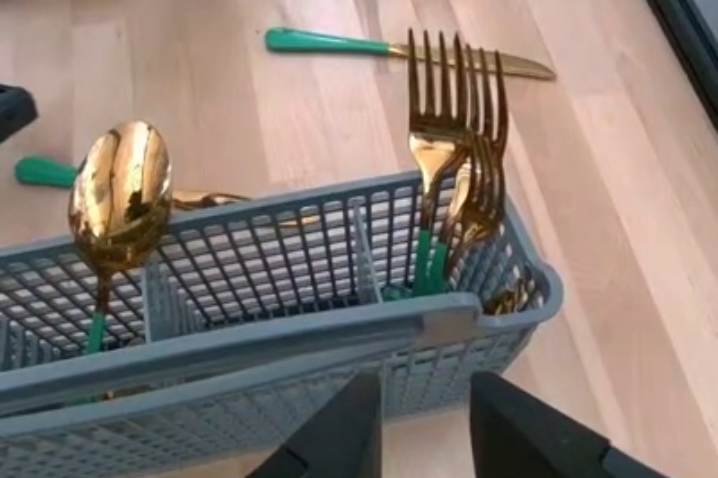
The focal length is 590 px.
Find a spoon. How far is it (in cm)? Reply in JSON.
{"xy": [117, 194], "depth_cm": 26.0}
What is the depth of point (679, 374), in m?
0.37
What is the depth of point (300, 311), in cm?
35.0
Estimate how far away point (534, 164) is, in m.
0.43
